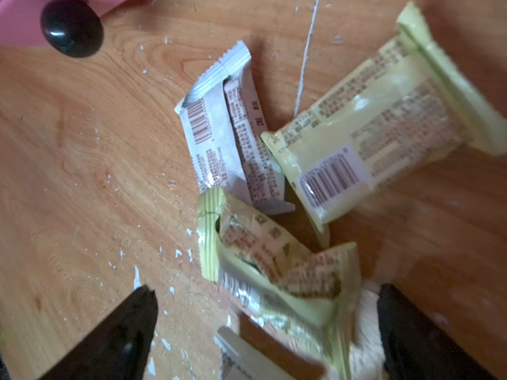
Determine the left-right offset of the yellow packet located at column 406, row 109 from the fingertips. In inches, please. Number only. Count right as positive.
+2.0
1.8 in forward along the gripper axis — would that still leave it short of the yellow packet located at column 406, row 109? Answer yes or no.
no
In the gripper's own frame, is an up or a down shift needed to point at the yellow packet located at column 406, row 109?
up
